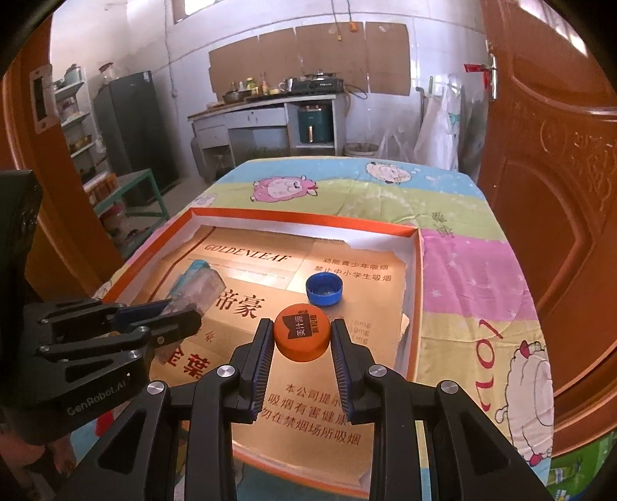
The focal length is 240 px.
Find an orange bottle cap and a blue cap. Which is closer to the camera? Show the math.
Orange bottle cap: pixel (302, 337), depth ≈ 11.3 cm
Blue cap: pixel (324, 289), depth ≈ 19.7 cm
Depths: 11.3 < 19.7
Closer: orange bottle cap
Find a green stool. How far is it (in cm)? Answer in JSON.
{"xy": [137, 182], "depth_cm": 115.7}
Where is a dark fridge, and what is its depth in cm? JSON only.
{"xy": [130, 127], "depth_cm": 162.8}
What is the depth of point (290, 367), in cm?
16.2
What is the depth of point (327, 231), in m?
0.26
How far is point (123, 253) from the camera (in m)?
1.25
